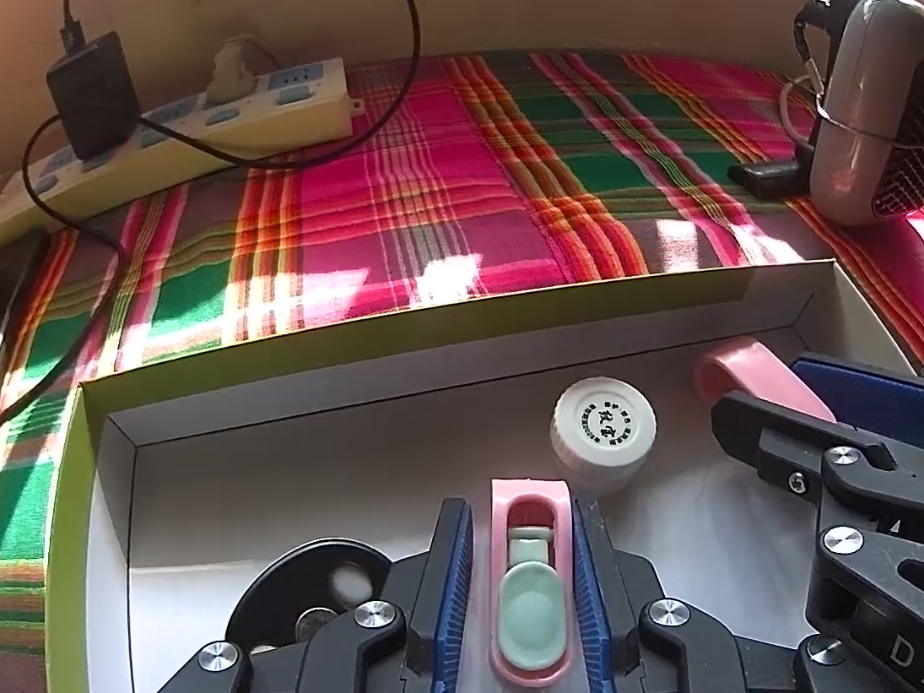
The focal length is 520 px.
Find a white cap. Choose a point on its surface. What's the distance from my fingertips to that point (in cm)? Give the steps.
Where the fingertips would meet: pixel (516, 516), depth ≈ 13.1 cm
White cap: pixel (603, 426), depth ≈ 12.8 cm
Ahead = object depth − fingertip depth = 12.8 − 13.1 = -0.3 cm
Right of the fingertips ≈ 2.2 cm
Down from the fingertips ≈ -2.3 cm
Total distance = √(ahead² + right² + down²) = √((-0.3)² + 2.2² + (-2.3)²) = 3.2 cm
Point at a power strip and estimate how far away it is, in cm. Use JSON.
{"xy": [299, 106], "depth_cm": 22.4}
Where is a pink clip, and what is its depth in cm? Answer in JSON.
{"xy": [524, 502], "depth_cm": 11.4}
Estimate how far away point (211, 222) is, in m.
0.203
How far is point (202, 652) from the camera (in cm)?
6.4
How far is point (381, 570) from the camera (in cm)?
10.6
